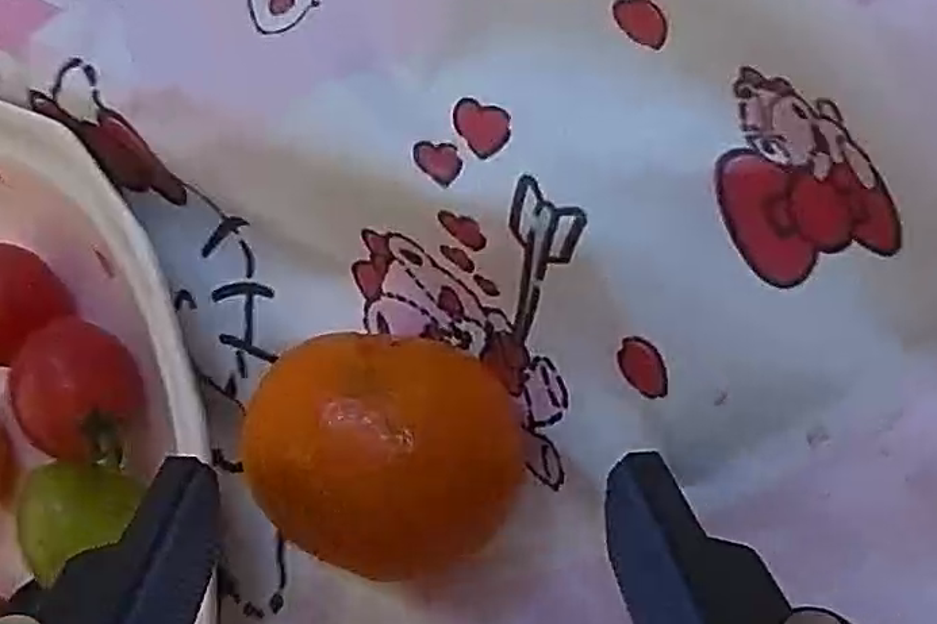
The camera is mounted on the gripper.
A robot computes the horizontal offset from the orange at pixel (381, 450) to the green fruit at pixel (75, 505) in image pixels, with x increasing rightward. Is that offset negative or positive?
negative
Moving the plate at pixel (14, 176) away from the photo's centre by pushing: which side is the pusher on, right or left?
right
Tapping the green fruit at pixel (75, 505) on its left edge sends it which way, toward the centre or away from the centre of the image?
toward the centre
If this photo were mirrored left to right, would the part of the plate at pixel (14, 176) end up on the right half?
yes
